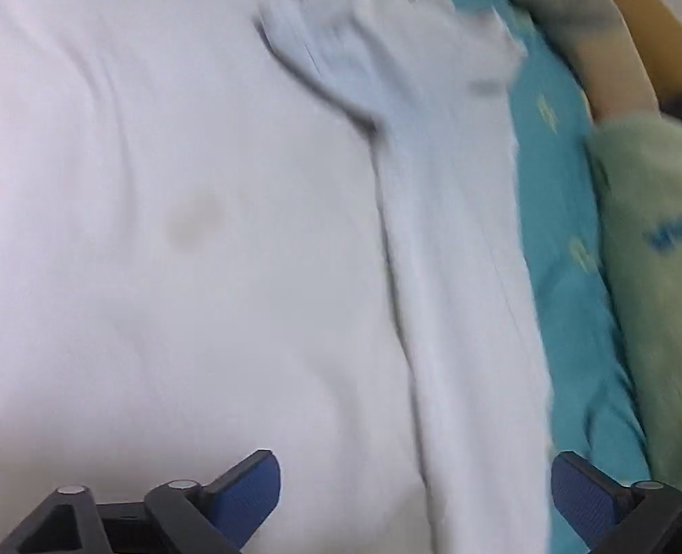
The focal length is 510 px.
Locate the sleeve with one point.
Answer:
[344, 20]

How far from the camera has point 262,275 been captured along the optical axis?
0.223m

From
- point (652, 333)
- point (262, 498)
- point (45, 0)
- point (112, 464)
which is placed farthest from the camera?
point (652, 333)

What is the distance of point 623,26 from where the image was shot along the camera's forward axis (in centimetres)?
65.4

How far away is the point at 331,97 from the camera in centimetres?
29.9

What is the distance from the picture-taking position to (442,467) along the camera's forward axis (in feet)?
0.708

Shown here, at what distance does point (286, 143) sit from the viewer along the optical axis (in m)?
0.266

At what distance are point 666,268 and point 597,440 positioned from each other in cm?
19.1

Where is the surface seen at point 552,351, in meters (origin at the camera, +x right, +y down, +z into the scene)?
(0.155, 0.053, 0.346)

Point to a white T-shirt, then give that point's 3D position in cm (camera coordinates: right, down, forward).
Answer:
(154,217), at (-8.1, -2.7, 20.7)

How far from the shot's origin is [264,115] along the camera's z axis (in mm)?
267

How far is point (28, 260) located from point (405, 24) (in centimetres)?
35.3

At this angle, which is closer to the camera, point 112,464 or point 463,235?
point 112,464

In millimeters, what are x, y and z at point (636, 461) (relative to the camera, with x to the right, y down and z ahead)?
(271, 168, 388)

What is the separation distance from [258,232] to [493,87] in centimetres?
29.8

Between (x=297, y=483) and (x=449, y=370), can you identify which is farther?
(x=449, y=370)

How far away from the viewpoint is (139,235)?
0.656 feet

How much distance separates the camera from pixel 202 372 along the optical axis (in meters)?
0.190

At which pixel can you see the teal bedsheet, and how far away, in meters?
(576,299), 0.404 meters

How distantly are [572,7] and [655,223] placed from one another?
410 millimetres
